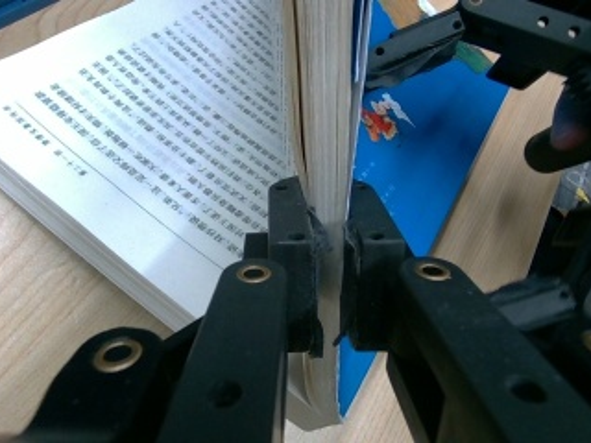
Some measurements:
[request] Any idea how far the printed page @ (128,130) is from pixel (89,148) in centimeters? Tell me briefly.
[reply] About 1.9 centimeters.
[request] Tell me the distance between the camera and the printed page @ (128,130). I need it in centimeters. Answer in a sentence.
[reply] I'd say 17.6 centimeters.
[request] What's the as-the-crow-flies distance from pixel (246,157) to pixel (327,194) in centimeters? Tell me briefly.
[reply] About 10.5 centimeters, straight-line.
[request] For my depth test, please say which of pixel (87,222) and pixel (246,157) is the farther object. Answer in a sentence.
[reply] My answer is pixel (246,157).
